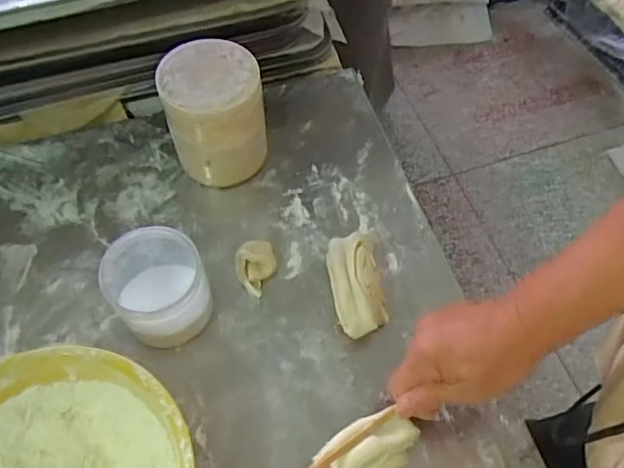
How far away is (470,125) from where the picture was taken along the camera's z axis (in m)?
1.677

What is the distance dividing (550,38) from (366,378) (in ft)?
5.576

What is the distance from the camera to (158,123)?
0.666m

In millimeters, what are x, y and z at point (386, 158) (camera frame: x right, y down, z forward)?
(84, -85, 641)

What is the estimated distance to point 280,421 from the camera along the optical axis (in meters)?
0.504

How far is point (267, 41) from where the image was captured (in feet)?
2.339

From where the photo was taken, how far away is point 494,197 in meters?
1.547

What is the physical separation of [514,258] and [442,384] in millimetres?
1094

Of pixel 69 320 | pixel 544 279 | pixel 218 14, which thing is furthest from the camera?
pixel 218 14

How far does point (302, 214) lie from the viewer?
1.986 ft

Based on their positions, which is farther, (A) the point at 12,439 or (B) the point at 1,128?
(B) the point at 1,128

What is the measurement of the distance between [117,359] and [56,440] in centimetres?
10.0

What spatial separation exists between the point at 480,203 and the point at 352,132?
0.962m

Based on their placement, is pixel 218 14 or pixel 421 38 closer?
pixel 218 14

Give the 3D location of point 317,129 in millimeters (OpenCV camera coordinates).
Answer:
(6, -122, 668)

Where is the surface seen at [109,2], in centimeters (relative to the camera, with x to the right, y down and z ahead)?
(-20.7, -23.7, 58.5)

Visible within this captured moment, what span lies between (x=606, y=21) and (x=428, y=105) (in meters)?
0.513

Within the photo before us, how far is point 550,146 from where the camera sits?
5.375 ft

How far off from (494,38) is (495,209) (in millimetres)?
669

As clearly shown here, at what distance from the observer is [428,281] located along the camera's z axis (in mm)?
578

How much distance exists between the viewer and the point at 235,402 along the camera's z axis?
511mm

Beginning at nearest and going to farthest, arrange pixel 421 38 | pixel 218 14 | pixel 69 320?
pixel 69 320 < pixel 218 14 < pixel 421 38

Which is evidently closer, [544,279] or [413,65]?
[544,279]
